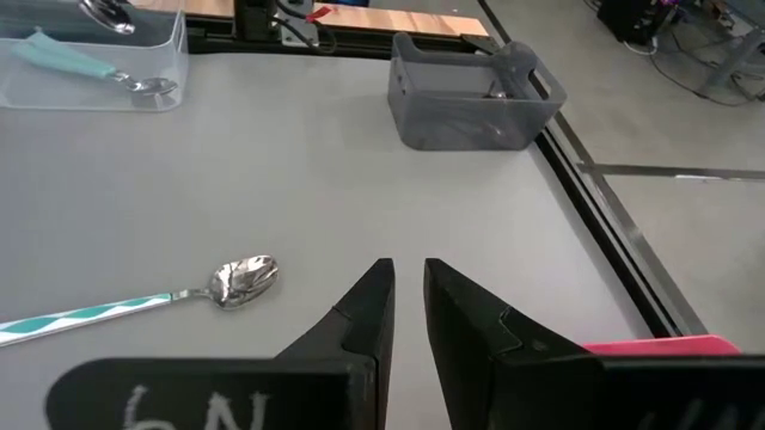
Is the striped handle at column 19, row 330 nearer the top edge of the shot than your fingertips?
no
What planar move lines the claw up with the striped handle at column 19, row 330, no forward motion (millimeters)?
left: 261, down: 116
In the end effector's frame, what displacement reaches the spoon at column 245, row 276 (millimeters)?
left: 118, down: 102, forward: 175
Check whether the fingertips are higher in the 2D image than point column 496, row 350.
yes
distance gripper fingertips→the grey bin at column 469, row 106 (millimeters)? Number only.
358
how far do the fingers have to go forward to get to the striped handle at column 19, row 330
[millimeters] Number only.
123
